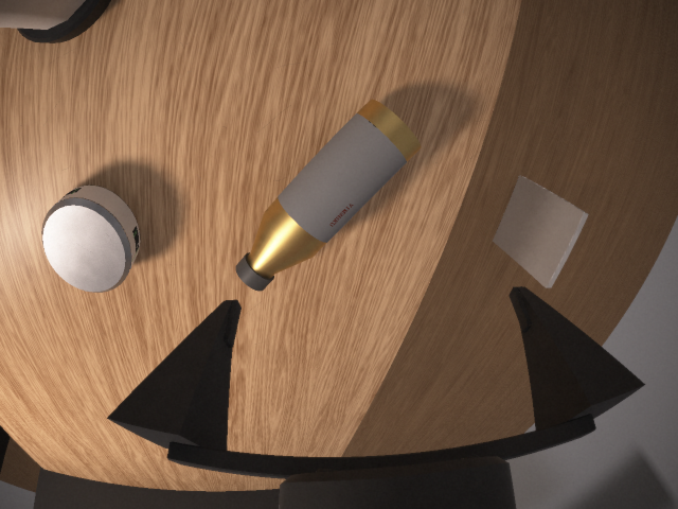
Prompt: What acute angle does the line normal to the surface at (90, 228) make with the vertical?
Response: About 0°

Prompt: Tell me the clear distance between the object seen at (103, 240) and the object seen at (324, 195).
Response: About 8.4 centimetres

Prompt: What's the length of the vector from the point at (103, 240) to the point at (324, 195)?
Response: About 16.7 centimetres

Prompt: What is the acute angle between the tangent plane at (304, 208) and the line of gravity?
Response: About 56°

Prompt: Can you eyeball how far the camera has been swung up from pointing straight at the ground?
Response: About 36°

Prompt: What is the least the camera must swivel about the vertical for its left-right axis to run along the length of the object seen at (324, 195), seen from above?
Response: About 44°

